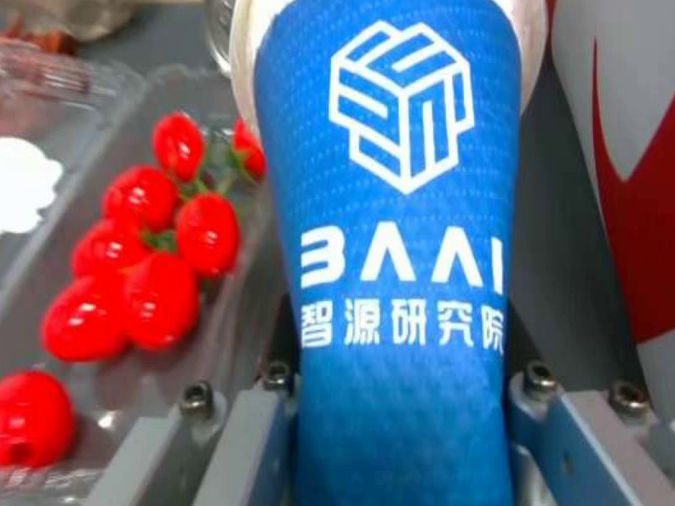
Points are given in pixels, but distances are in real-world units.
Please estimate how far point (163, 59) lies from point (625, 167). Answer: 0.332 m
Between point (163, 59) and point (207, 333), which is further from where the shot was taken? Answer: point (163, 59)
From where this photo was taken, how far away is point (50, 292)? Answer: 0.188 m
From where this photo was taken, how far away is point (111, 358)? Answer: 0.167 m
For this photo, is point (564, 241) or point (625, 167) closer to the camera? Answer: point (625, 167)
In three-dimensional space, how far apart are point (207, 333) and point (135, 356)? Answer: 0.029 m
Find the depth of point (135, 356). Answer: 0.168 m
